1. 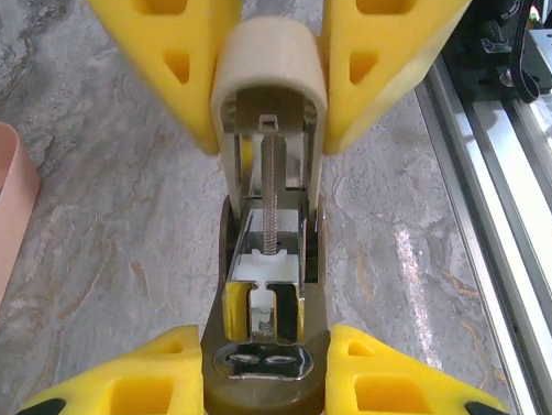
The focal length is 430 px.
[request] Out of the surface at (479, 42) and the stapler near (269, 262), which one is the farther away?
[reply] surface at (479, 42)
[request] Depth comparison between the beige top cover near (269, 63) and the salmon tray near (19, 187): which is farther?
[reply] salmon tray
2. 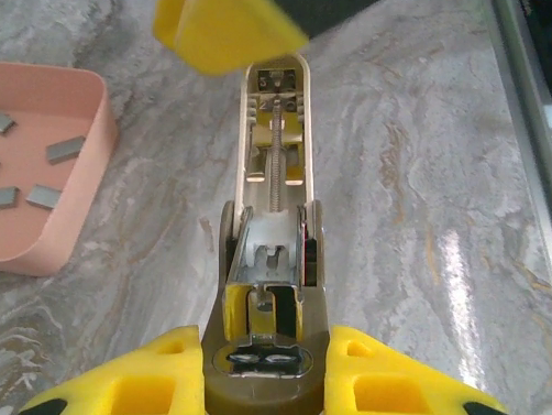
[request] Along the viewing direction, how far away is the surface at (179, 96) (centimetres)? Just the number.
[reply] 31.1
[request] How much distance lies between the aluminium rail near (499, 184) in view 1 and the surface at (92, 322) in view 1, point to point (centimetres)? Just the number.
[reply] 26.8
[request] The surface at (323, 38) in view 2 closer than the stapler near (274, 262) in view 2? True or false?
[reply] False
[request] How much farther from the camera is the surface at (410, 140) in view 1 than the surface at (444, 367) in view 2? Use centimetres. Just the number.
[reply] 8.0
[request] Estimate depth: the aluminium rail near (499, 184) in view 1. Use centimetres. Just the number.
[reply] 28.9
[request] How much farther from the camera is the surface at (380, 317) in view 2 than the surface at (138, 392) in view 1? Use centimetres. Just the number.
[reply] 17.1
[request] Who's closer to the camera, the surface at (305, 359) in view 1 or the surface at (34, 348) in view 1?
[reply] surface at (305, 359) in view 1
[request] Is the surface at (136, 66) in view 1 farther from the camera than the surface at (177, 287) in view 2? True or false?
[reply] False
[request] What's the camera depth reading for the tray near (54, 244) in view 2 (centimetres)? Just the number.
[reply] 23.0
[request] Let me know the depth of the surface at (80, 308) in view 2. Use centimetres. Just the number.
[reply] 24.0
